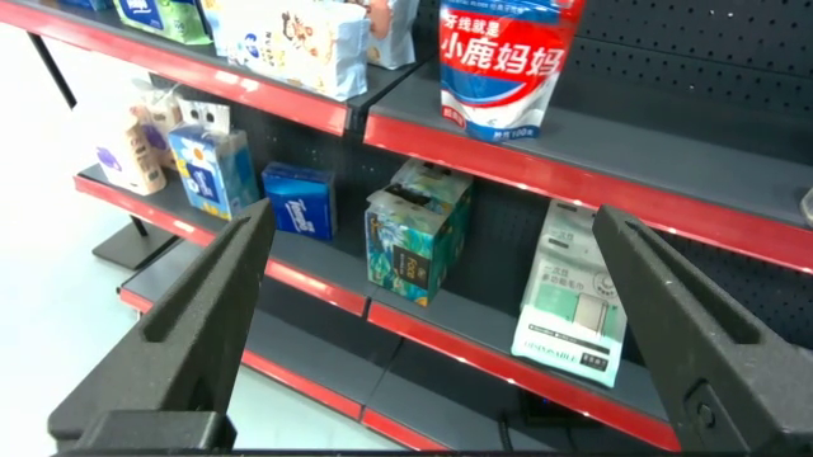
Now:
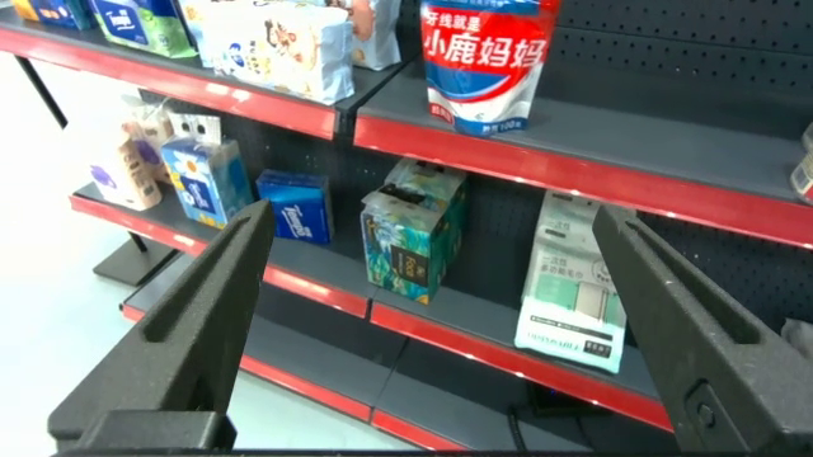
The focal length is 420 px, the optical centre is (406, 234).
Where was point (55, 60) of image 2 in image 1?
[67, 39]
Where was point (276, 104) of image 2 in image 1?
[287, 97]
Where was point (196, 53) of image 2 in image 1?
[210, 41]
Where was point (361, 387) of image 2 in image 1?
[354, 385]
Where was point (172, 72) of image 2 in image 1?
[183, 59]
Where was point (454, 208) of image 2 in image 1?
[458, 212]
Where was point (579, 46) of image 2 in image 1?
[595, 57]
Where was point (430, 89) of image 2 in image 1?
[443, 91]
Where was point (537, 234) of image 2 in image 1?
[540, 243]
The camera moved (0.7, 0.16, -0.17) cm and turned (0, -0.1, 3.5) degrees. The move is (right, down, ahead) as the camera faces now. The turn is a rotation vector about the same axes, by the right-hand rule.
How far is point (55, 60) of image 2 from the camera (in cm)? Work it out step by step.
In image 1: (67, 39)
Lens distortion: small
With the camera's turn undone = (67, 39) rotated by (0, 0.1, -3.5) degrees = (57, 60)
Shift in x = 57 − 55 = 2 px, too small to triangulate
Depth by eye ≈ 70.9 cm
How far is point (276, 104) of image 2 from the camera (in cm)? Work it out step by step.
In image 1: (287, 97)
Lens distortion: small
With the camera's turn undone = (287, 97) rotated by (0, 0.1, -3.5) degrees = (280, 105)
Shift in x = 280 − 276 = 4 px, too small to triangulate
Depth by eye ≈ 56.8 cm
